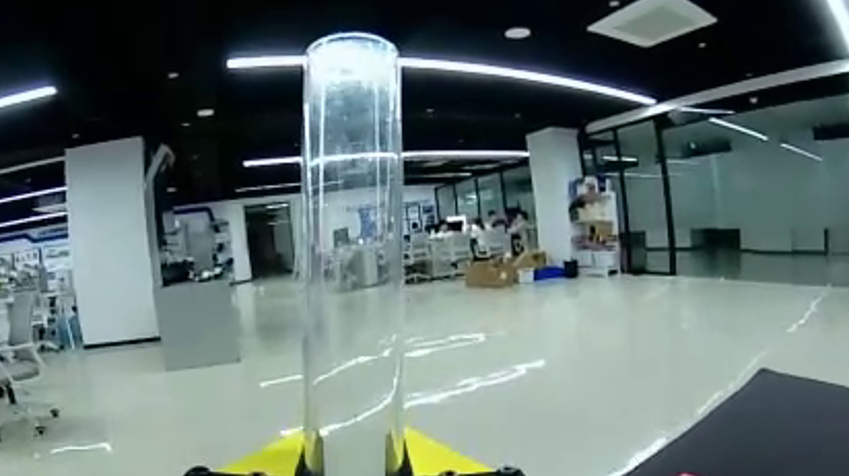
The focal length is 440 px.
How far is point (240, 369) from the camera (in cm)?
331.9
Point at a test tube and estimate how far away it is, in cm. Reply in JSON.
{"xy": [355, 89], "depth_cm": 9.5}
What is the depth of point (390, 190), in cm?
9.6
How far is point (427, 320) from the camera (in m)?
4.38
